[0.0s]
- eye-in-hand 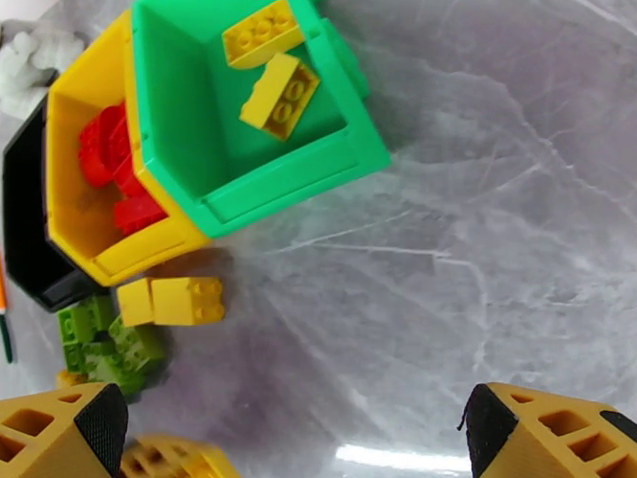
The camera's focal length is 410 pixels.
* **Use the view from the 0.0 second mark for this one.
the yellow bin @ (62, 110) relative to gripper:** left 8.0 inches, then up 1.0 inches, then forward 9.9 inches
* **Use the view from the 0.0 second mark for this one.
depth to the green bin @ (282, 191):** 8.7 inches
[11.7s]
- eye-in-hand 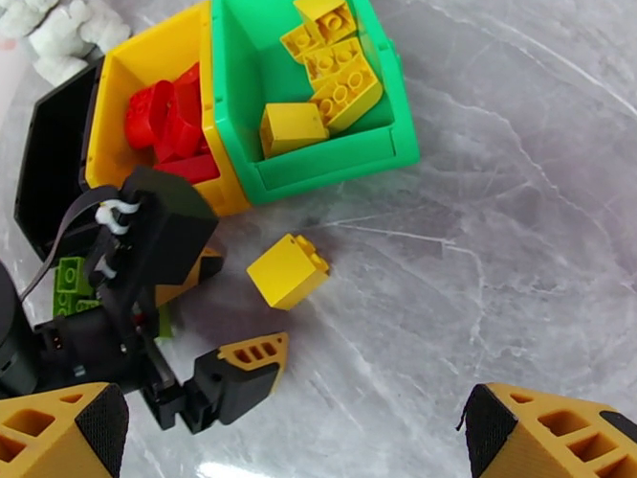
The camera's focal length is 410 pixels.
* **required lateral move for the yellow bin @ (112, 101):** left
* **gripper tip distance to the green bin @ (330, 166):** 7.5 inches
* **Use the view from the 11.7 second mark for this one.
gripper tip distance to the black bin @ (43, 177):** 15.4 inches
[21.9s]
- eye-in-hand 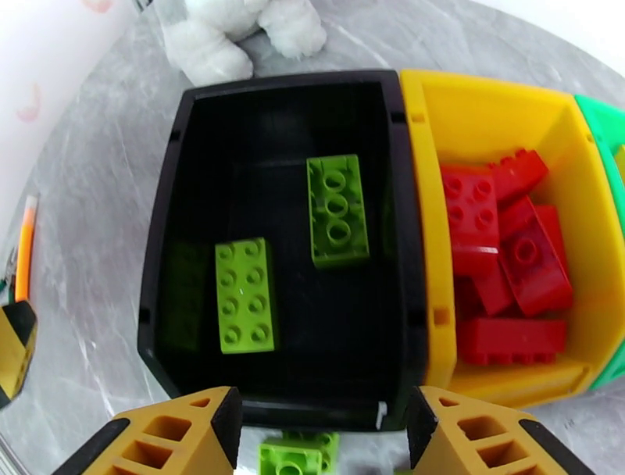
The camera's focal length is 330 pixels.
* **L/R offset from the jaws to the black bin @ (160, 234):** left 2.9 inches
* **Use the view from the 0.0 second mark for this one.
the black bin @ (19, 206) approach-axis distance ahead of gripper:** 10.2 inches
